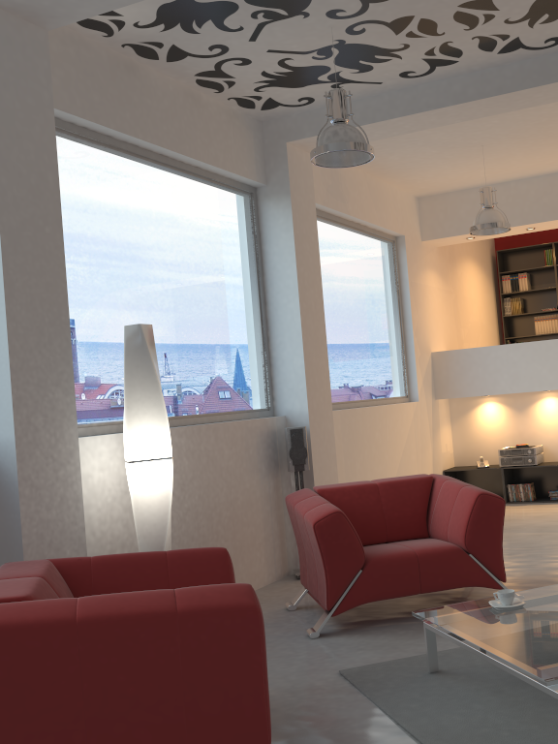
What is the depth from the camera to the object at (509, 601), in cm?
386.7
